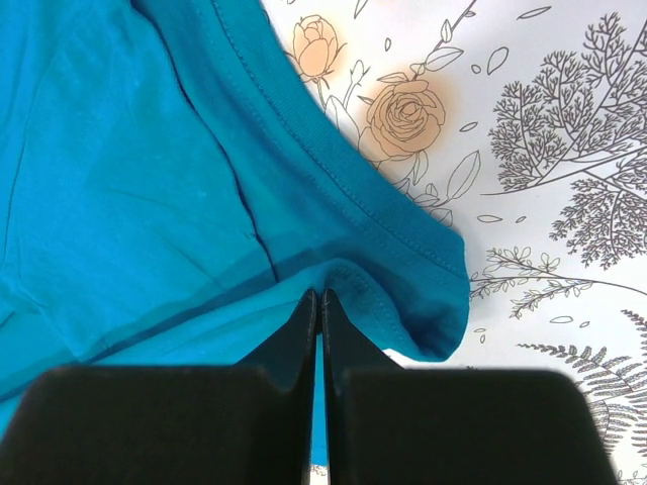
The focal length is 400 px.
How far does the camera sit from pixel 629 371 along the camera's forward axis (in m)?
0.17

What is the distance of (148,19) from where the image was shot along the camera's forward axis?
5.53 inches

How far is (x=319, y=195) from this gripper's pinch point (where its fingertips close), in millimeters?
42

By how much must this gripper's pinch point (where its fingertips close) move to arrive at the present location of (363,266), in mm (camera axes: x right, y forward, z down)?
(18, 23, -11)

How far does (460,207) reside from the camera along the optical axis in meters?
0.15

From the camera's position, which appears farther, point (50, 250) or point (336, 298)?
point (50, 250)

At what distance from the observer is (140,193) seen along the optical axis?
0.612 ft

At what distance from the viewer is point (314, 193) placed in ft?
0.53

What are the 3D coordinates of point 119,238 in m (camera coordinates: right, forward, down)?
(-0.106, 0.205, -0.004)

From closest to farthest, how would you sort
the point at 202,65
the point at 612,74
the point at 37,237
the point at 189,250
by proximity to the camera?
the point at 612,74 → the point at 202,65 → the point at 189,250 → the point at 37,237

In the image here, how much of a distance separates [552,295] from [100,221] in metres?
0.21

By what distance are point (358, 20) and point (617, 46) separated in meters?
0.08

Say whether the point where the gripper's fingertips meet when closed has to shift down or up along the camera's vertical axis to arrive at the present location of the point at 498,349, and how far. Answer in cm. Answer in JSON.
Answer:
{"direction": "down", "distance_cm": 2.9}

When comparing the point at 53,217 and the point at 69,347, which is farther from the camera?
the point at 69,347

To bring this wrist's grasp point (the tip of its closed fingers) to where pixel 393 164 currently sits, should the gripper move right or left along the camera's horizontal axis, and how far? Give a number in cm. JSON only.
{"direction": "right", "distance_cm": 2.8}

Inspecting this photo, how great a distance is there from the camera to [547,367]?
7.24 inches

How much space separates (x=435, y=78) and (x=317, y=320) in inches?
3.48

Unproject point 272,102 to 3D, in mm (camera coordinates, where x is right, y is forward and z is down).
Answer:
(-19, 148, -54)

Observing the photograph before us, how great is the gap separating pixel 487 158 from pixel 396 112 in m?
0.04

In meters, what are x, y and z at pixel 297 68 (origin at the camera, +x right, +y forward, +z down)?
(-0.009, 0.141, -0.064)

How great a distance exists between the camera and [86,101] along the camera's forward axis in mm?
166

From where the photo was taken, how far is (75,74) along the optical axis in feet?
0.53

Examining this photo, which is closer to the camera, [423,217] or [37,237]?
[423,217]

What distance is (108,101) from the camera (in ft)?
0.53

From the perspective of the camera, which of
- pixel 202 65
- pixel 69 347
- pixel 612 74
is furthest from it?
pixel 69 347

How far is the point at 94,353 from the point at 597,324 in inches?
11.50

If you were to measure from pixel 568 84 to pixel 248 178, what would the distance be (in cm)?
11.8
